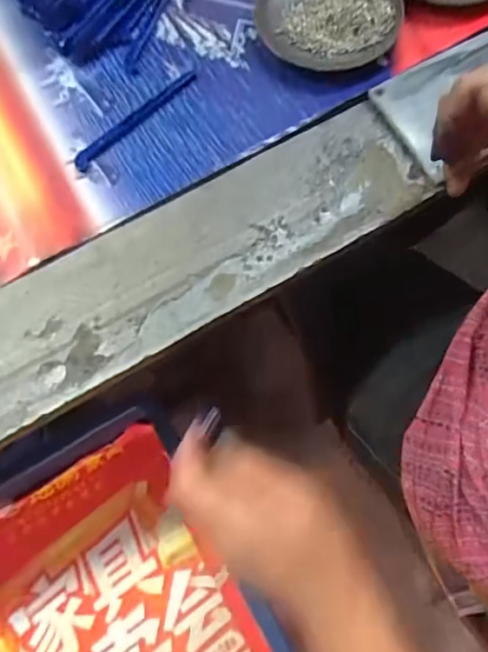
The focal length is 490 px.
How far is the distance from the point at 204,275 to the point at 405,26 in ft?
0.86

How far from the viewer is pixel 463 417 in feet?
1.29

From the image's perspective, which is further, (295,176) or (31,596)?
(31,596)

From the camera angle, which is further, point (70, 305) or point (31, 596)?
point (31, 596)

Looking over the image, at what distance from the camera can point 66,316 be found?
34.7cm

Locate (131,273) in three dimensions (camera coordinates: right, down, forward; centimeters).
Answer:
(-8.0, -3.8, 35.3)

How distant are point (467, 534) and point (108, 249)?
352 mm

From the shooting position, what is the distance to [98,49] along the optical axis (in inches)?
15.88

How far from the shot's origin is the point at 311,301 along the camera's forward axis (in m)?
0.54

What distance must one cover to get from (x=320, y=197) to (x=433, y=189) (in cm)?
8.2

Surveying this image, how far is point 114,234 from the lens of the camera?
1.181 ft

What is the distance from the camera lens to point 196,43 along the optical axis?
0.41 metres

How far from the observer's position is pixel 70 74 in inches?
15.85

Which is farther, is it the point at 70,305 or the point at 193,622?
the point at 193,622

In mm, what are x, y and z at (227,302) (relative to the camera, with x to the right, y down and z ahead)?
(-11, -17, 340)

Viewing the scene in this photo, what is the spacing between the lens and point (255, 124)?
37.9cm

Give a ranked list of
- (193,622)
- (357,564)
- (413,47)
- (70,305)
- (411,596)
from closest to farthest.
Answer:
(357,564) → (70,305) → (413,47) → (193,622) → (411,596)

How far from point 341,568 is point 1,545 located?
345mm

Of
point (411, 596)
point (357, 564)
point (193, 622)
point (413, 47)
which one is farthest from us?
point (411, 596)

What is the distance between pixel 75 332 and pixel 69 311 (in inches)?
0.63

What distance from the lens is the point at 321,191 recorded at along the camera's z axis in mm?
360

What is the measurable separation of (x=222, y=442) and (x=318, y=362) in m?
0.31

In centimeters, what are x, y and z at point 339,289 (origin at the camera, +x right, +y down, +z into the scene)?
(10.5, -4.0, 52.7)
